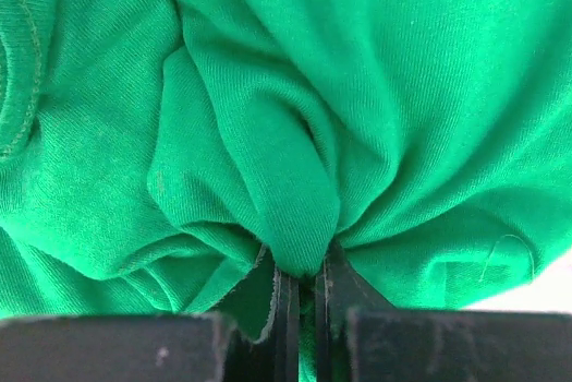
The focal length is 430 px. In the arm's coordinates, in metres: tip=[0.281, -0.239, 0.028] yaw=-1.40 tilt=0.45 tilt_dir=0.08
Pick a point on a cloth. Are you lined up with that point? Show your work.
Cloth: pixel (430, 97)
Going straight down, the gripper lands at: (305, 242)
Offset right in the image: about 0.038 m
Offset up in the image: about 0.050 m
Image right, in the arm's axes = (cos(yaw), sin(yaw)) = (cos(-1.40), sin(-1.40)) = (0.170, -0.985)
Image up, in the arm's axes = (-sin(yaw), cos(yaw)) = (0.985, 0.170)
Move = offset right * image right + offset up * image up = 0.038 * (0.170, -0.985) + 0.050 * (0.985, 0.170) = (0.056, -0.029) m
New position = tip + move = (0.281, -0.239) + (0.056, -0.029) = (0.337, -0.268) m
Distance to move = sqrt(0.056^2 + (-0.029)^2) = 0.063 m
Lined up (within 0.02 m)? 0.063 >= 0.02, so no
